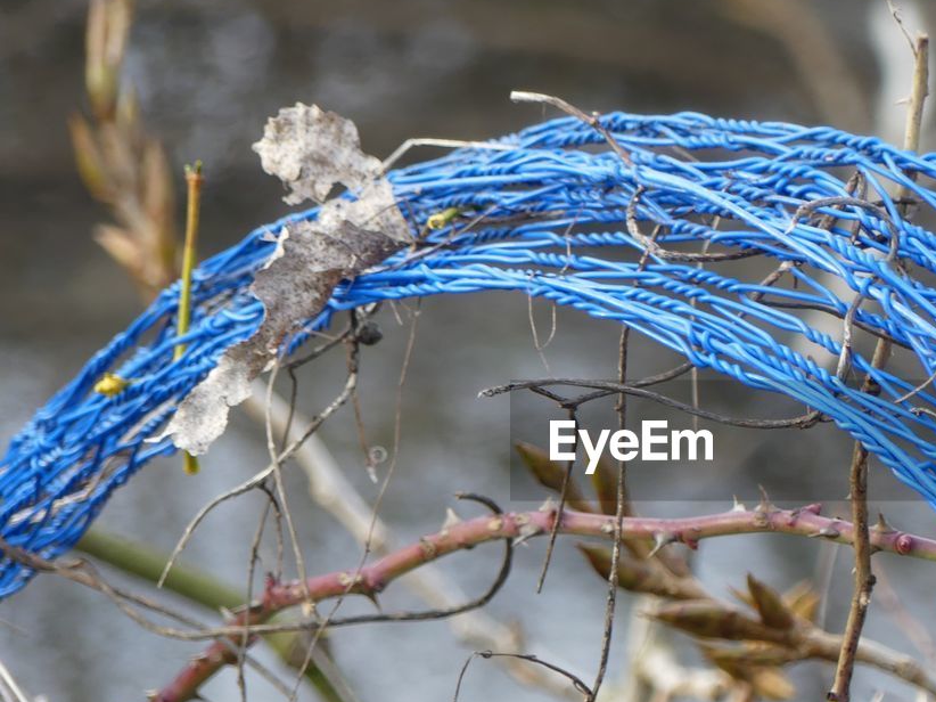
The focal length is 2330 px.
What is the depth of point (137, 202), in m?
0.650
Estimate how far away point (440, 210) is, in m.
0.448
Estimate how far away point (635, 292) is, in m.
0.420
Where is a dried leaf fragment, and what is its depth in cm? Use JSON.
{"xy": [300, 256], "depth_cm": 43.5}
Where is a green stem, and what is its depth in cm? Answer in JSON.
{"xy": [277, 642], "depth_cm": 54.5}
